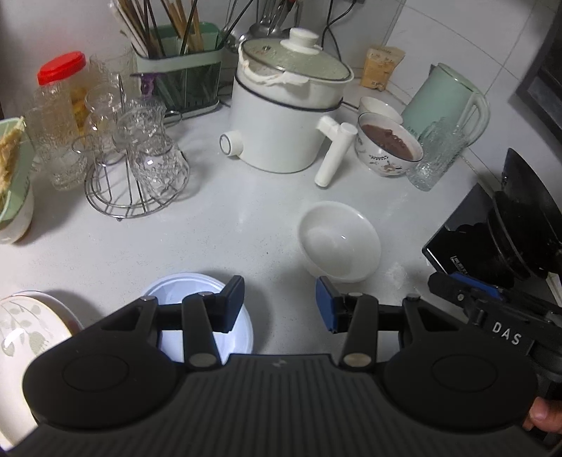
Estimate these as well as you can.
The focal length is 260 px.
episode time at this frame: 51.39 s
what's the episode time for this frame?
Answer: The episode time is 51.39 s.
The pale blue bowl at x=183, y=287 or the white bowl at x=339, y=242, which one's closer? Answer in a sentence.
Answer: That's the pale blue bowl.
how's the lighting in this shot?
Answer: Bright and fairly even.
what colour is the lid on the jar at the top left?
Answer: The jar's lid is red.
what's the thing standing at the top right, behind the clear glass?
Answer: It's a pale green jug with a handle.
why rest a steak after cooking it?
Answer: Resting lets the juices settle so less runs out when you cut it.
